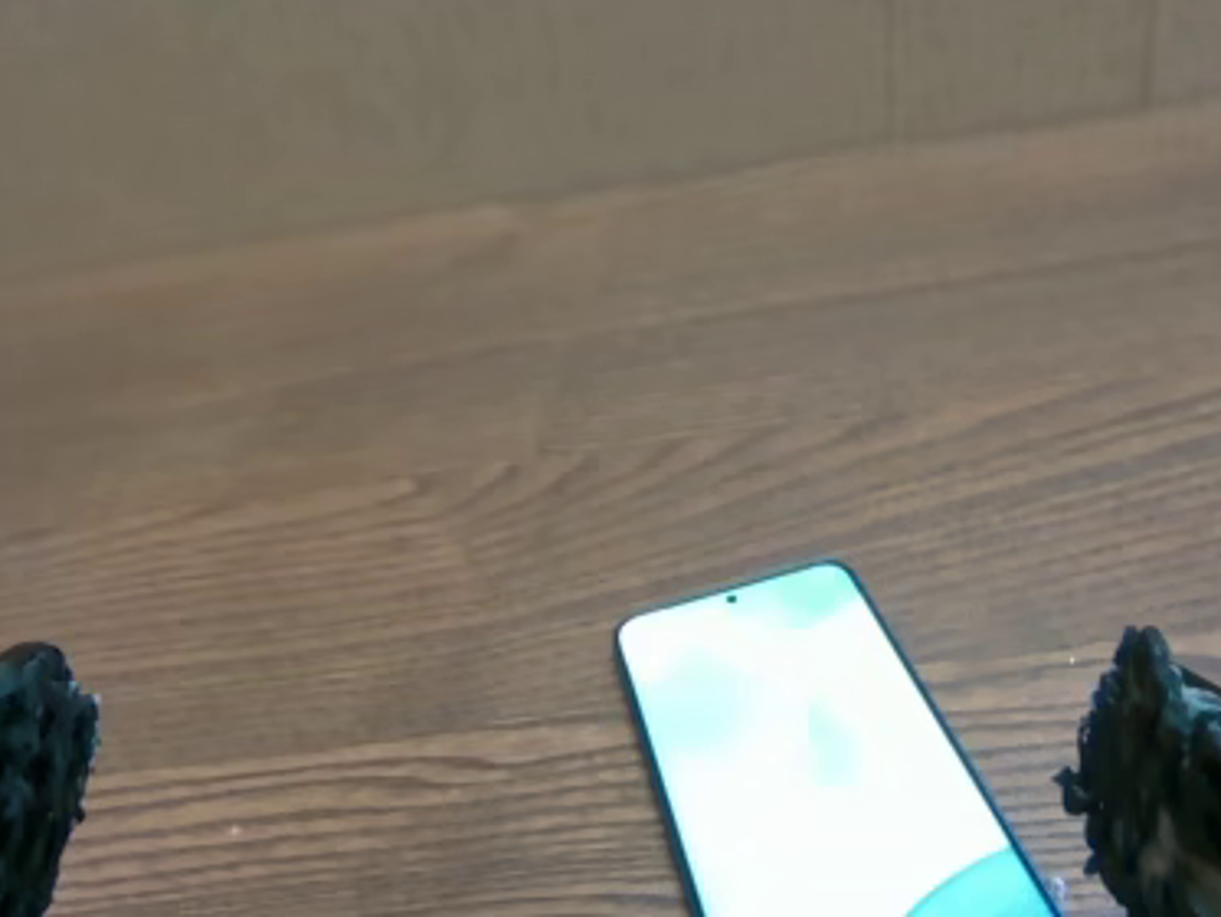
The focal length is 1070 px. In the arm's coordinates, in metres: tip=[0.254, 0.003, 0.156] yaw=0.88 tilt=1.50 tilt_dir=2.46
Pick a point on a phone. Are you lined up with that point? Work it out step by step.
Phone: at (836, 820)
Where the gripper would land if lowered vertically: below the image
Offset right in the image ≈ 0.035 m
Offset up in the image ≈ 0.095 m
Image right, in the arm's axes = (cos(yaw), sin(yaw)) = (cos(0.88), sin(0.88)) = (0.637, 0.771)
Image up, in the arm's axes = (-sin(yaw), cos(yaw)) = (-0.771, 0.637)
Move = offset right × image right + offset up × image up = 0.035 × (0.637, 0.771) + 0.095 × (-0.771, 0.637) = (-0.051, 0.087) m
New position = tip + move = (0.254, 0.003) + (-0.051, 0.087) = (0.203, 0.090) m
Length of the move = √((-0.051)² + 0.087²) = 0.101 m
Lined up (within 0.02 m)? 0.101 ≥ 0.02, so no
